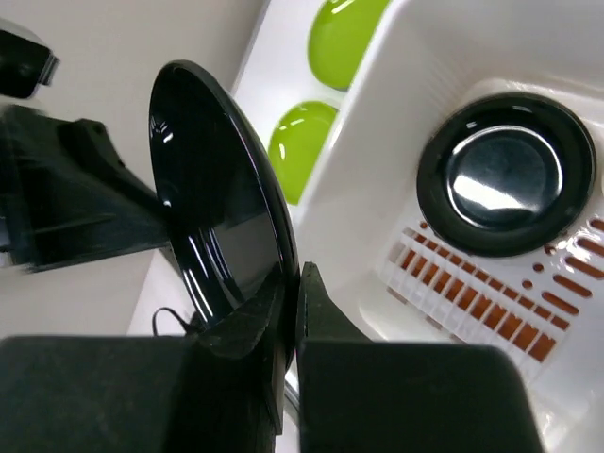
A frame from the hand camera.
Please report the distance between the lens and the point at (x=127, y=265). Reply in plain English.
The point at (x=127, y=265) sits about 78.2 cm away.
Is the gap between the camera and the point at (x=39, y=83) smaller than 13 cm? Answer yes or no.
No.
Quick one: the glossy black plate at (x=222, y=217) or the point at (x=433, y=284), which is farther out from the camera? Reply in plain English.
It's the point at (x=433, y=284).
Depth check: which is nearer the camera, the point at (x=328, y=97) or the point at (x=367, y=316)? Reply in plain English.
That would be the point at (x=367, y=316).
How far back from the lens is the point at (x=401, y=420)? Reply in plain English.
The point at (x=401, y=420) sits about 2.9 cm away.
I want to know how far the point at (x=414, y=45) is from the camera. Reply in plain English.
About 30.7 cm.
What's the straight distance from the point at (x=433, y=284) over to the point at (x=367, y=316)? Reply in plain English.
Looks like 9.1 cm.
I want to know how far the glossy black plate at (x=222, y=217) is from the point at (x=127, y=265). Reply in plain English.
It's about 68.1 cm.
